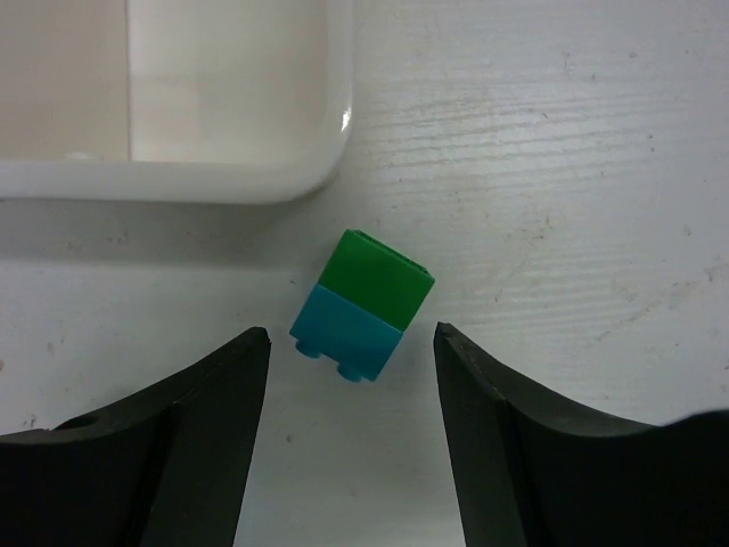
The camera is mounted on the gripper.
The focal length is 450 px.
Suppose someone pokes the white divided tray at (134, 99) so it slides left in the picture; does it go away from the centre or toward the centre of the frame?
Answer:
away from the centre
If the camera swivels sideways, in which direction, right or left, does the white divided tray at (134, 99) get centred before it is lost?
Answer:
left
